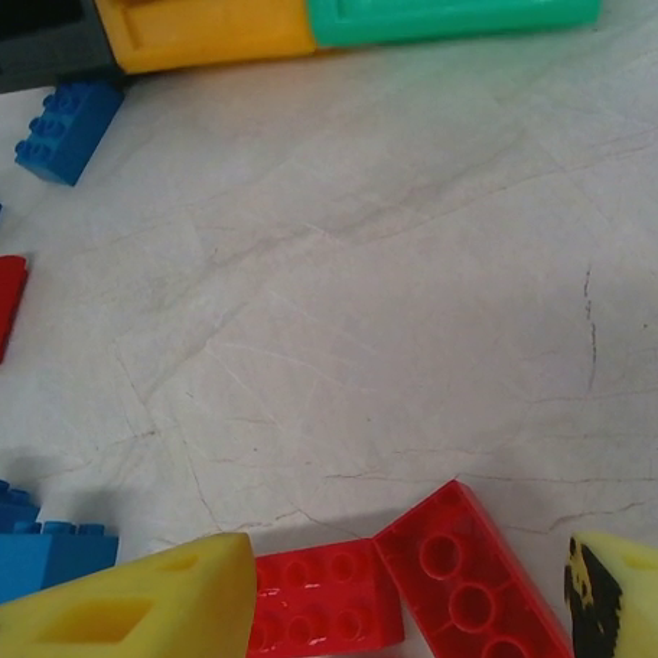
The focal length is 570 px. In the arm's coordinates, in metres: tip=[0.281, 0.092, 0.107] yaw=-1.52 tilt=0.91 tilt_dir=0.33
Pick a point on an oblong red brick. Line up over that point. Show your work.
Oblong red brick: at (472, 598)
Spot straight below the gripper: (497, 572)
Gap right in the image ~ -0.008 m
Gap up in the image ~ -0.007 m
Image right, in the arm's axes = (cos(yaw), sin(yaw)) = (cos(-1.52), sin(-1.52)) = (0.051, -0.999)
Image up, in the arm's axes = (-sin(yaw), cos(yaw)) = (0.999, 0.051)
Move = gap right * image right + gap up * image up = -0.008 * (0.051, -0.999) + (-0.007) * (0.999, 0.051) = (-0.007, 0.008) m
New position = tip + move = (0.281, 0.092) + (-0.007, 0.008) = (0.274, 0.100) m
Distance to move = sqrt((-0.007)**2 + 0.008**2) = 0.011 m
Lined up already (within 0.02 m)? 0.011 < 0.02, so yes
